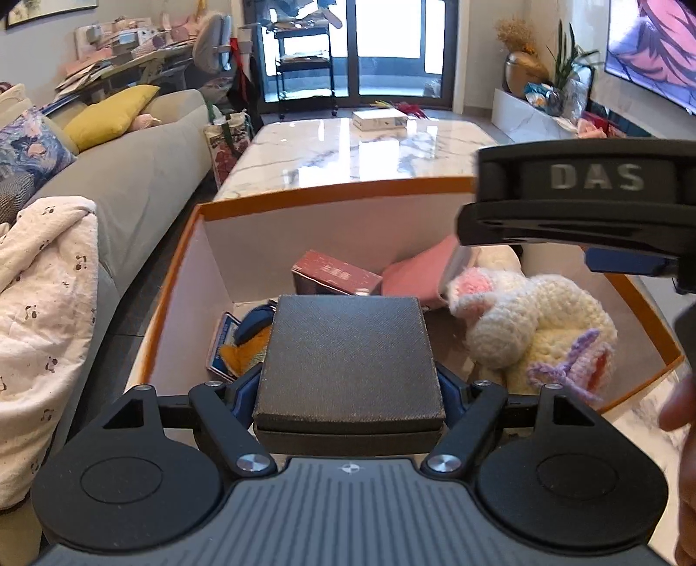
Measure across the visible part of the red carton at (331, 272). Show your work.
Real span ≈ 5.2 cm
Edge pixels: (291, 272), (373, 273)
Apparent span = √((373 - 291)² + (273 - 272)²) = 82 px
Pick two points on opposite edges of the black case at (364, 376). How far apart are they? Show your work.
Real span ≈ 6.4 cm
Edge pixels: (260, 375), (437, 378)
Apparent span = √((437 - 260)² + (378 - 375)²) = 177 px
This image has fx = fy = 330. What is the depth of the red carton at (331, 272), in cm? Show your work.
Depth = focal length · real span / apparent span = 330 · 5.2 / 82 = 20.9 cm
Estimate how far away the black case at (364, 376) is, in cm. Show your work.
Depth = focal length · real span / apparent span = 330 · 6.4 / 177 = 11.9 cm
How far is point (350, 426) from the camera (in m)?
0.101
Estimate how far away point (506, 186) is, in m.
0.068
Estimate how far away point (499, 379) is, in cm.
13.9
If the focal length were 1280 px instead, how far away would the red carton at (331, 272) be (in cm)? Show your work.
Depth = focal length · real span / apparent span = 1280 · 5.2 / 82 = 81.2 cm
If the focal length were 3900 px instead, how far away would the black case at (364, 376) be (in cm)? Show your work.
Depth = focal length · real span / apparent span = 3900 · 6.4 / 177 = 141.0 cm
